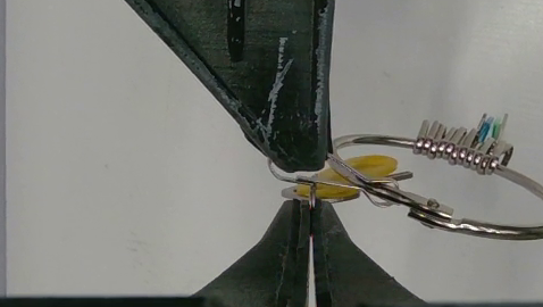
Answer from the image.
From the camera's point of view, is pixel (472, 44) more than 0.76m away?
No.
